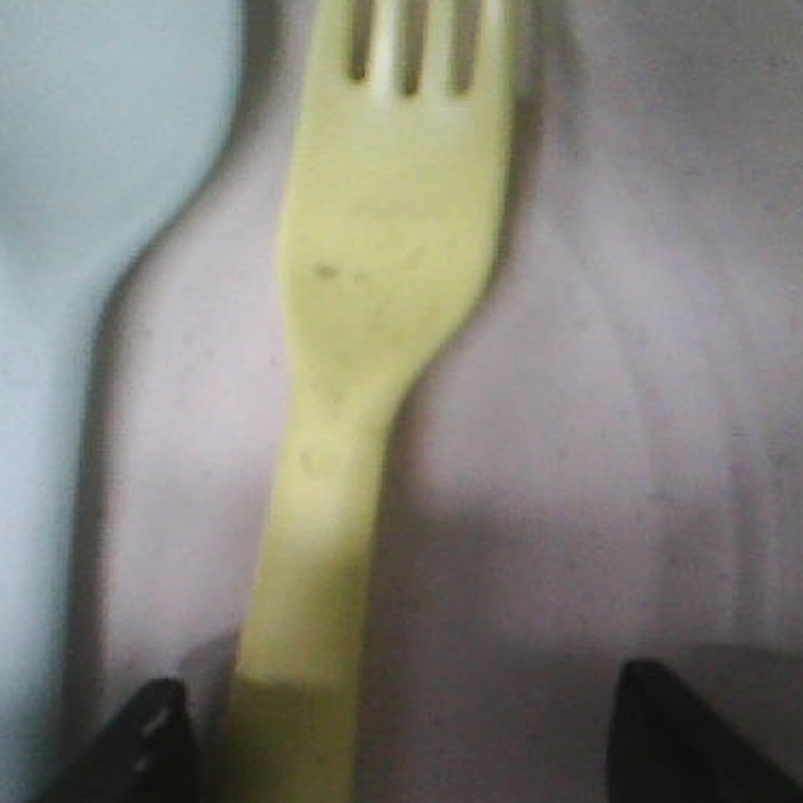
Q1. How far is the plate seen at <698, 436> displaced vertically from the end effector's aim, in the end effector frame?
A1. Up 3.2 cm.

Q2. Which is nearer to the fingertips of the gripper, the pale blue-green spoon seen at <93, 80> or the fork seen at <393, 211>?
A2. The fork.

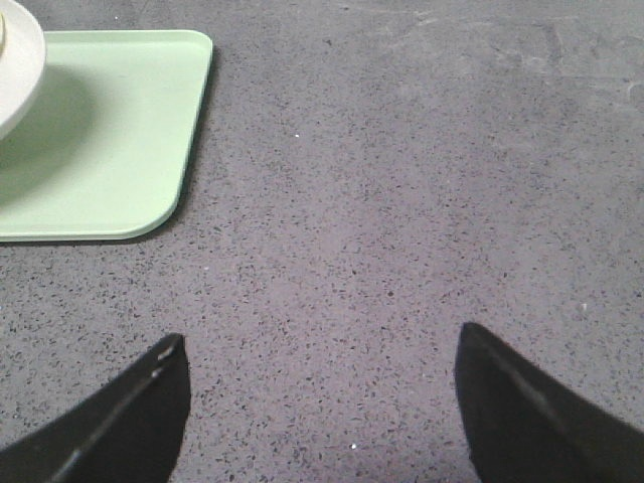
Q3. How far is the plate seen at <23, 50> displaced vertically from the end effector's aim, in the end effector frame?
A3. Up 6.5 cm.

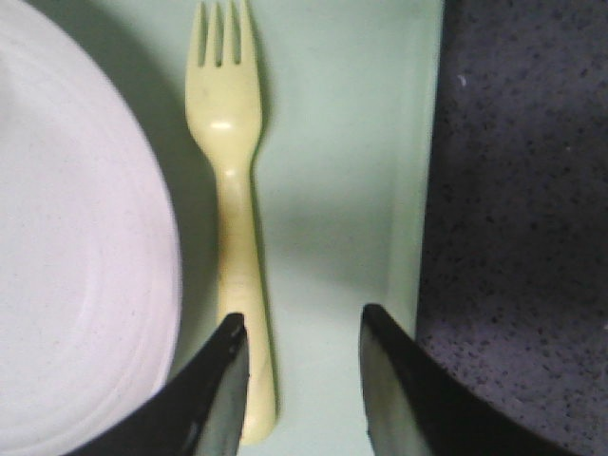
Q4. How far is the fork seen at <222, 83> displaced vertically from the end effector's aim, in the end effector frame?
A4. Up 5.7 cm.

